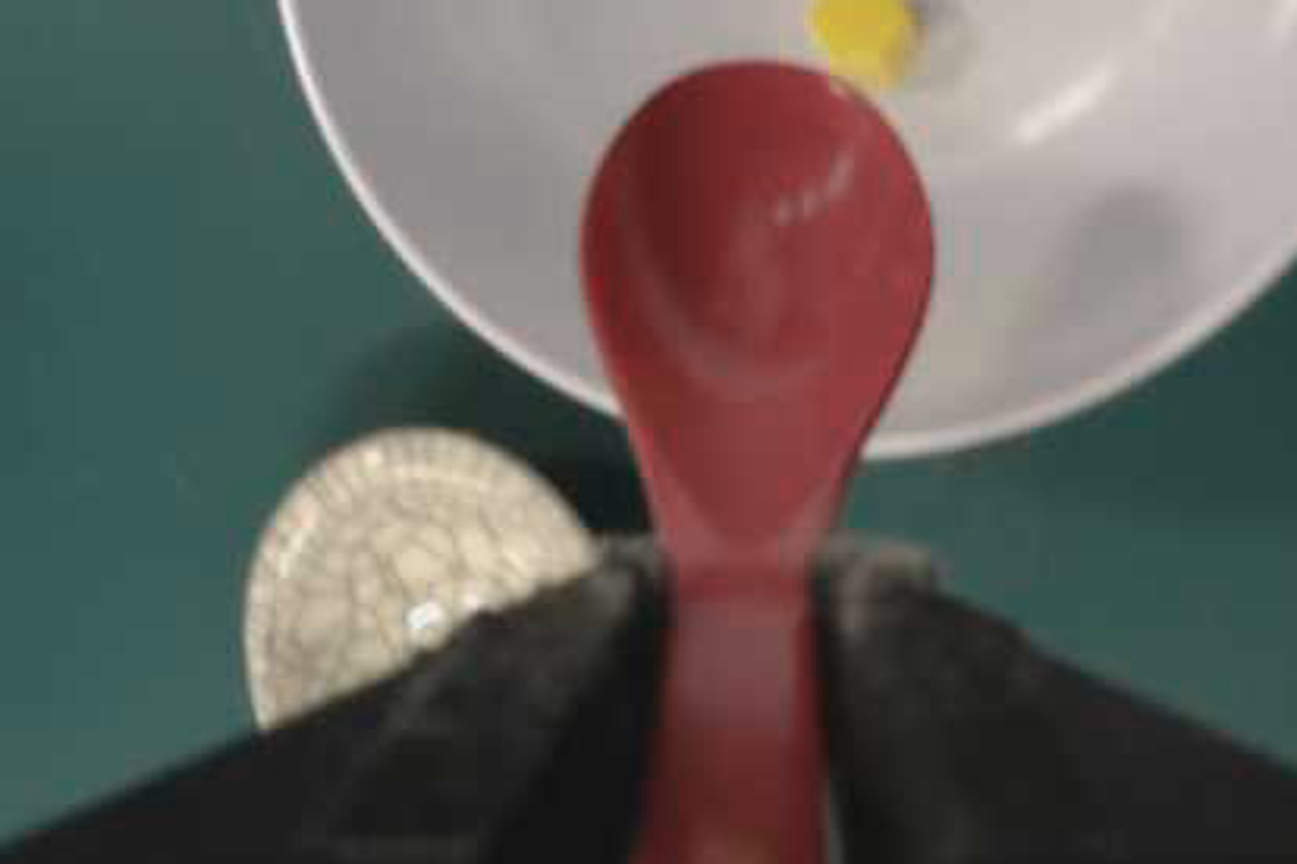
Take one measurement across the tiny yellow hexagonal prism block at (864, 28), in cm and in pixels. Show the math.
True size ≈ 1.4 cm
Edges: (808, 28), (915, 28)
Size in the image = 915 - 808 = 107 px
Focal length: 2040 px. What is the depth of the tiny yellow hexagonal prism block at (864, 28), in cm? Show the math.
Distance from the camera = focal length × true size / size in the image = 2040 × 1.4 / 107 = 26.7 cm
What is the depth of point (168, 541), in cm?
34.7
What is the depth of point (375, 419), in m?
0.33
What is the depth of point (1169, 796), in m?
0.10
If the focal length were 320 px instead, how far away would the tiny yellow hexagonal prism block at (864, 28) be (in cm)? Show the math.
Distance from the camera = focal length × true size / size in the image = 320 × 1.4 / 107 = 4.2 cm
